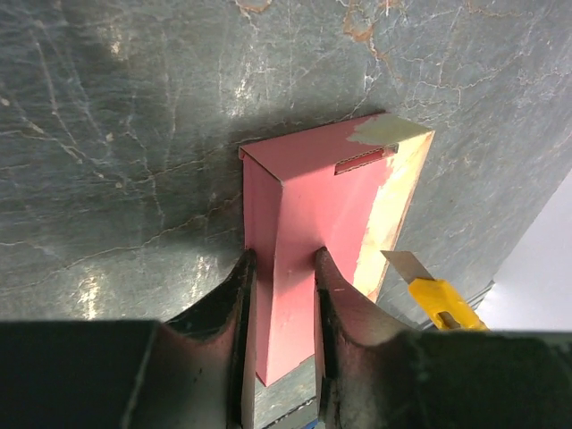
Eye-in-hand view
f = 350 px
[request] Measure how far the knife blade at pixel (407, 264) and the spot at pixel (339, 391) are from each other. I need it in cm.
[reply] 10.2cm.
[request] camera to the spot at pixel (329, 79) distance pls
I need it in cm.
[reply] 12.9cm.
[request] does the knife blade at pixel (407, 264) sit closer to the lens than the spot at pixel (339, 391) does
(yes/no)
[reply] No.
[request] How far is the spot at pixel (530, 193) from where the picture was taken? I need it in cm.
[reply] 47.1cm.
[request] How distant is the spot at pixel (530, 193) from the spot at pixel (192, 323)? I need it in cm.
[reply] 52.7cm.
